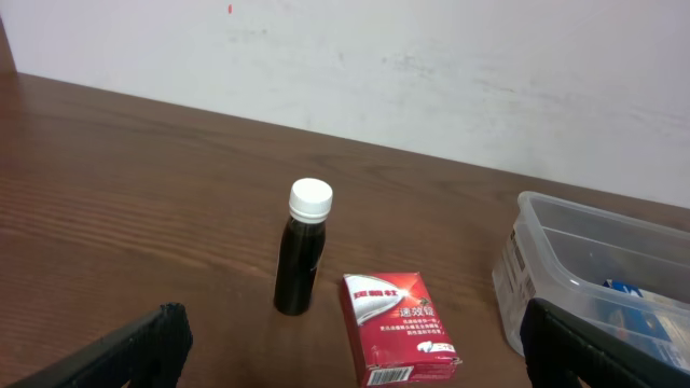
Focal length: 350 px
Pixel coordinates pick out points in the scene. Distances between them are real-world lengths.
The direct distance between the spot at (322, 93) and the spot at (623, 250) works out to forty-four centimetres.
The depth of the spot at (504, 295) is thirty-three centimetres.
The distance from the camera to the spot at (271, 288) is thirty-one centimetres.
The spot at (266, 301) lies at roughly thirty centimetres from the camera.
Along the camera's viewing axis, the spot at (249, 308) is twenty-nine centimetres out.
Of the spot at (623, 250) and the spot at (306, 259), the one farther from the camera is the spot at (623, 250).
